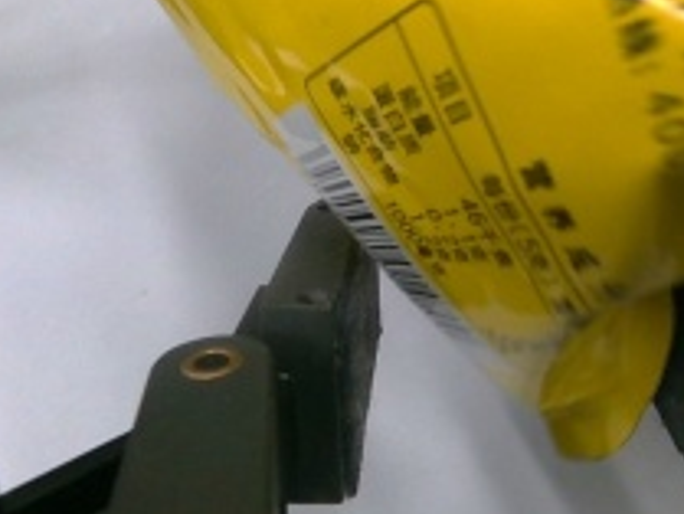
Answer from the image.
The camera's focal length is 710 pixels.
What's farther from the viewpoint: the point at x=201, y=417 or the point at x=37, y=453?
Answer:
The point at x=37, y=453.
From where this photo was taken, how far away is the point at x=207, y=99, in mm? Write numbers in words.
Answer:
One hundred ninety-eight millimetres.
As seen in the photo, which lies farther from the camera: the point at x=86, y=378 or the point at x=4, y=194?
Answer:
The point at x=4, y=194.
Depth of the point at x=217, y=243 from the viewer, in mm? Write numbers in words.
Answer:
One hundred seventy-two millimetres.
What distance is the point at x=44, y=456 from the camera at, in mm? Write numbers in words.
Answer:
One hundred fifty-seven millimetres.
What's the distance between the point at x=37, y=453 and the point at x=4, y=194, in mm? Write numbers in words.
Answer:
Seventy-five millimetres.
